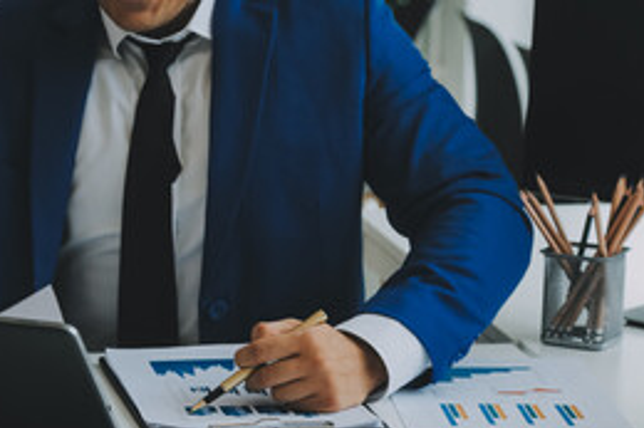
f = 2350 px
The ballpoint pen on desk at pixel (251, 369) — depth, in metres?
about 1.80 meters
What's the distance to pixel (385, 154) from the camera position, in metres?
about 2.14 meters
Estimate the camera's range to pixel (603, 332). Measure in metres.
about 2.04 meters
